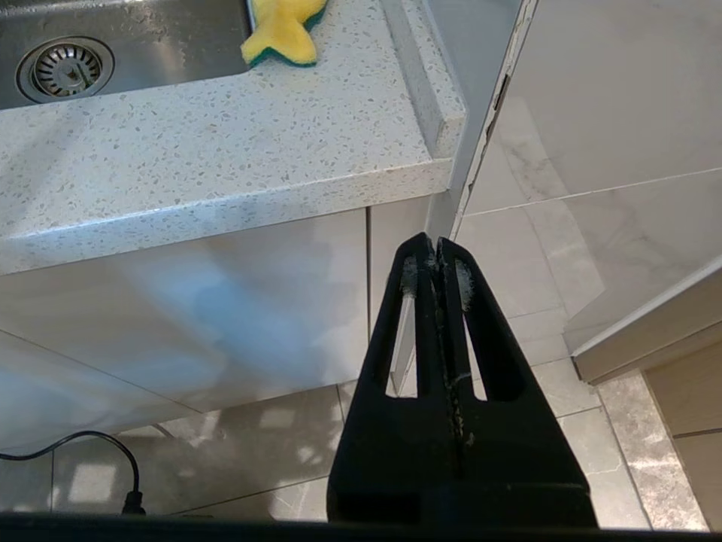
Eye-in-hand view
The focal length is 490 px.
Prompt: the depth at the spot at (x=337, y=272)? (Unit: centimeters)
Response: Maybe 48.5 cm.

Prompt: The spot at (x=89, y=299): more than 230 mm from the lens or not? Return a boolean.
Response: True

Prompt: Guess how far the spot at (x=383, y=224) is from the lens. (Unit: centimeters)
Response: Somewhere near 40.8 cm.

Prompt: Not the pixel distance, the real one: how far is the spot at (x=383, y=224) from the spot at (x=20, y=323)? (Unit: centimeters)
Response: Just about 33.7 cm.

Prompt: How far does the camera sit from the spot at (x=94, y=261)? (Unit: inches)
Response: The depth is 14.8 in.

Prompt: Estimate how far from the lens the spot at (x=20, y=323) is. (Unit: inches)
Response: Somewhere near 17.6 in.

